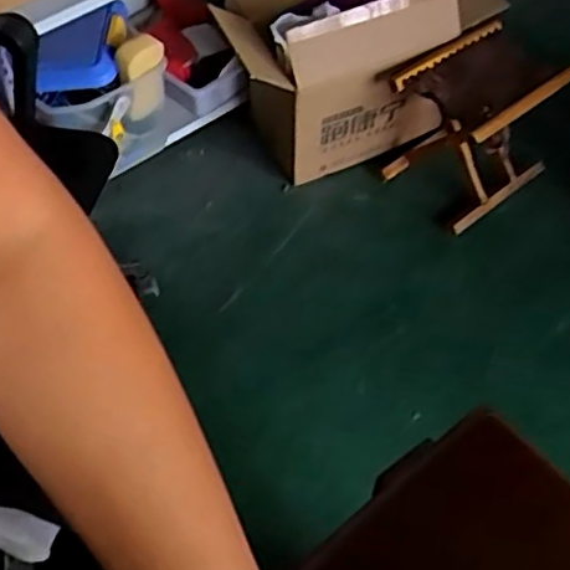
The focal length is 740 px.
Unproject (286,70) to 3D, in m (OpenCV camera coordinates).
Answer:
(0.003, -0.447, 1.528)

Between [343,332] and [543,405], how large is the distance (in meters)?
0.448

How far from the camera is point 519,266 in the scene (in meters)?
1.782

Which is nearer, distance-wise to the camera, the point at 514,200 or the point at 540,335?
the point at 540,335

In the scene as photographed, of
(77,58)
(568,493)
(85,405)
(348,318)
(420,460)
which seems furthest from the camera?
(348,318)

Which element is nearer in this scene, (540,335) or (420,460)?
(420,460)

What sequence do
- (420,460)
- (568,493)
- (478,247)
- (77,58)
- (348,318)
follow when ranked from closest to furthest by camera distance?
(568,493) < (420,460) < (77,58) < (348,318) < (478,247)

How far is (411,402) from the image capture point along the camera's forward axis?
4.911 feet

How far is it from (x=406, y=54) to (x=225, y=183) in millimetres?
528

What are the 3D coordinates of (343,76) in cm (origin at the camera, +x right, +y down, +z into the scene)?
(12.7, -45.3, 159.9)

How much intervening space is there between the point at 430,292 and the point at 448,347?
0.145m

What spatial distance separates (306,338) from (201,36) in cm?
73.8

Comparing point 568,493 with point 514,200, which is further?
point 514,200

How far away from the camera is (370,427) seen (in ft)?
4.739

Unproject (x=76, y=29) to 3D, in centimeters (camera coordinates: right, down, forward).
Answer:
(-41.8, -51.3, 146.3)

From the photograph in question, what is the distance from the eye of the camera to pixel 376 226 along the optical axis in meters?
1.761

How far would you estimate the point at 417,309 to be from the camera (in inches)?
65.42

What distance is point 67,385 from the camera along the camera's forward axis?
283 millimetres

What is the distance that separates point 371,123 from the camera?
5.716ft

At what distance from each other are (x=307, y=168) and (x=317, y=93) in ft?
0.615

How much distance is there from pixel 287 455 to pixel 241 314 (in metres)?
0.315

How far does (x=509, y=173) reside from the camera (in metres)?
1.849

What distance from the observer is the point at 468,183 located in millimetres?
1799
